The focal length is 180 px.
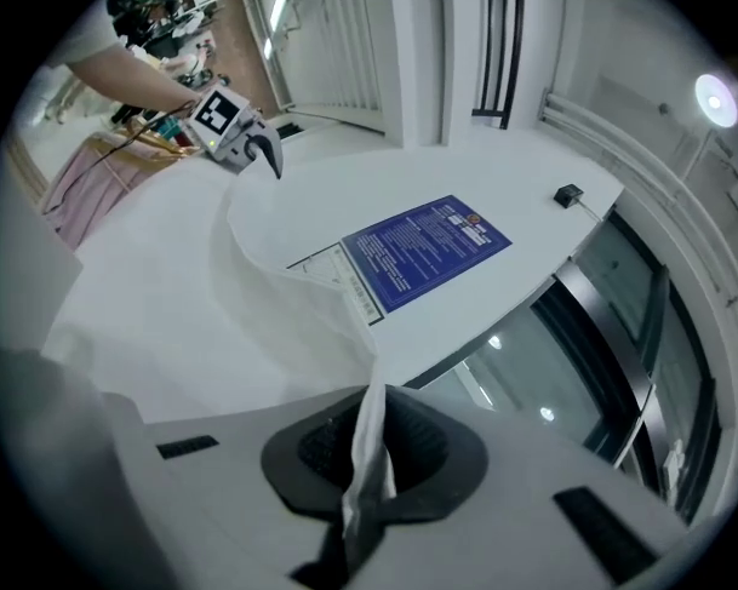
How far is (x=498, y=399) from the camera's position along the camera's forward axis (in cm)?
60.4

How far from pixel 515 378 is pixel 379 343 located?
714 millimetres

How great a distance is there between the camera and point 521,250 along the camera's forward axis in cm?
46.0

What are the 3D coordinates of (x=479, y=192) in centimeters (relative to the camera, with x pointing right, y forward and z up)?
(45.0, 62.5, 43.0)

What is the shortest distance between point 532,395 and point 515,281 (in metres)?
0.616

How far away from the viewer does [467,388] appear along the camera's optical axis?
2.093ft

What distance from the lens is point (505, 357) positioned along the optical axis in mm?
677

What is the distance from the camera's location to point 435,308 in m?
0.416

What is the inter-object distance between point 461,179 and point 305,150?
1242 millimetres

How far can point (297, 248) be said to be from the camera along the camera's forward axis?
0.590m

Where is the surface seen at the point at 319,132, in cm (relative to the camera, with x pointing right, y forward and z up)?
(-54.0, 152.5, 168.7)

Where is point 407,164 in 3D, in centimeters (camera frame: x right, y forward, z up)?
(19.3, 82.3, 68.2)

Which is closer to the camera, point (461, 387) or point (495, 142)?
point (461, 387)

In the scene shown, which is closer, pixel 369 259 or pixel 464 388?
pixel 369 259

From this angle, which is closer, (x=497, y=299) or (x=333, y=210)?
(x=497, y=299)

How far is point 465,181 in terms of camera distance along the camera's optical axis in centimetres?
68.0

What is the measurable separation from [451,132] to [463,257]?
1.035 m

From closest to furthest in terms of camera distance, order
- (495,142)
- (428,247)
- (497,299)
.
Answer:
(497,299), (428,247), (495,142)

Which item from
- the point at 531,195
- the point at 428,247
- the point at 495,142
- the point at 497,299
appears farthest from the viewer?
the point at 495,142

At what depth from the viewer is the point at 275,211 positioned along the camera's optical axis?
30.01 inches

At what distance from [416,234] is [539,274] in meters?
0.399

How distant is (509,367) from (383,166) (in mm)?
1154

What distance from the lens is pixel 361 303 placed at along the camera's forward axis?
451mm
